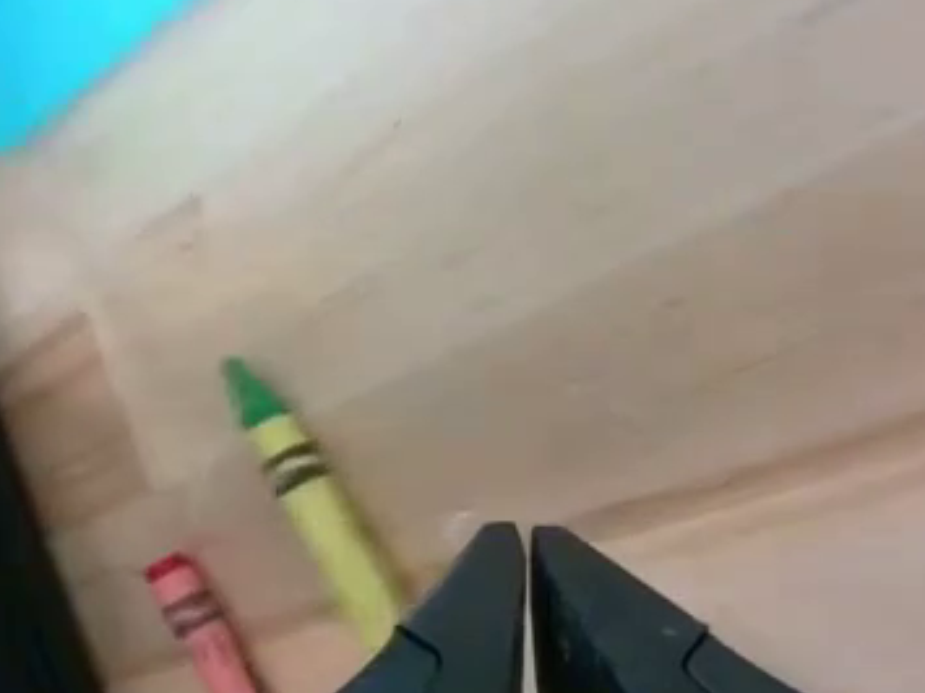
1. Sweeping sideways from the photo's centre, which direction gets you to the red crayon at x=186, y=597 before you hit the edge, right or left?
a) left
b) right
a
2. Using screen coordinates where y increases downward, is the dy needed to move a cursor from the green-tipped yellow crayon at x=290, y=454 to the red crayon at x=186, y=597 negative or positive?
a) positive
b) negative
a
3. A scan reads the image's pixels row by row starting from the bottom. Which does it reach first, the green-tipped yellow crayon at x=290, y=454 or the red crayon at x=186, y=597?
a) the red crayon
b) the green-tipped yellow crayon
a
